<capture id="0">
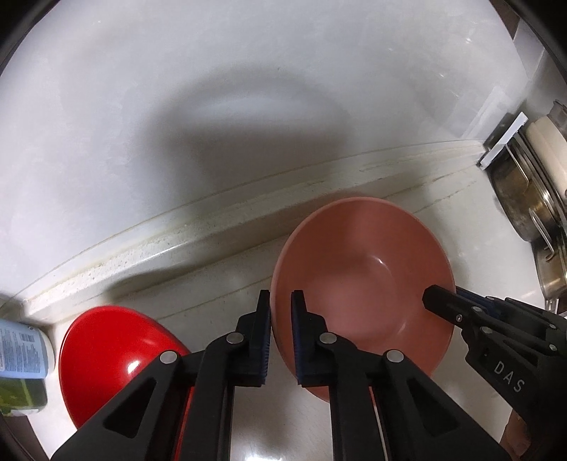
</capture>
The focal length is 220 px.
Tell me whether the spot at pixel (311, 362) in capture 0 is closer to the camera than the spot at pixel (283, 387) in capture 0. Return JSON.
{"answer": true}
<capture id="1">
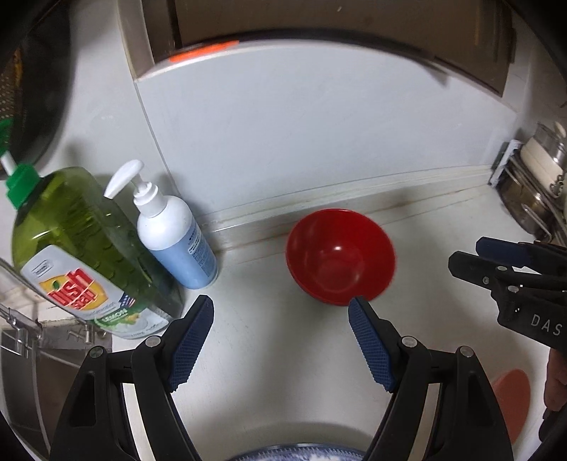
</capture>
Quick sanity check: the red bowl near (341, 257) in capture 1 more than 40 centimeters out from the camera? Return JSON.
{"answer": false}
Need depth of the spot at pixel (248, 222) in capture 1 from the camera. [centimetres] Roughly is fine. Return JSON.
{"answer_cm": 27}
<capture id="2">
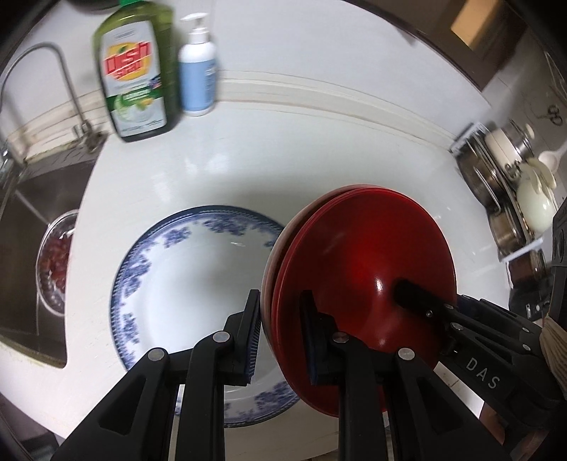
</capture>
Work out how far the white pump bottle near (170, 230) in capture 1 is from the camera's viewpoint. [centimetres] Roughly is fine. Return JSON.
{"answer_cm": 17}
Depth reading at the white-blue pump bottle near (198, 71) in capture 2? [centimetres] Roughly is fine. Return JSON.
{"answer_cm": 22}
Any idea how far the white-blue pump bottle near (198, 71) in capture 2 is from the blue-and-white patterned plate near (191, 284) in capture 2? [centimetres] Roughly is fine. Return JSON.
{"answer_cm": 29}
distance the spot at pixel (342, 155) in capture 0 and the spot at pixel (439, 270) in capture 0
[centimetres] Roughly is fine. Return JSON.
{"answer_cm": 11}
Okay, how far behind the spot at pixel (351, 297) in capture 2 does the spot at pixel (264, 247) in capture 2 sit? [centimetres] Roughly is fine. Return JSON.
{"answer_cm": 7}
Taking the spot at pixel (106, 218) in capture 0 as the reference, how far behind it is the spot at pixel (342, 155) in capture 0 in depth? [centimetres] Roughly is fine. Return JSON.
{"answer_cm": 5}
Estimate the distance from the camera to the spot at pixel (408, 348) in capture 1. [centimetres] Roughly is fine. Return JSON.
{"answer_cm": 7}
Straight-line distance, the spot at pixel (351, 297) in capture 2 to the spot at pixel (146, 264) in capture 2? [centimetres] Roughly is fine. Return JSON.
{"answer_cm": 19}
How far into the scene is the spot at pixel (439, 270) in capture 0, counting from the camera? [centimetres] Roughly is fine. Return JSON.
{"answer_cm": 12}
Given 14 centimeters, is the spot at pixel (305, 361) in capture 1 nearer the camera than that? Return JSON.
{"answer": false}
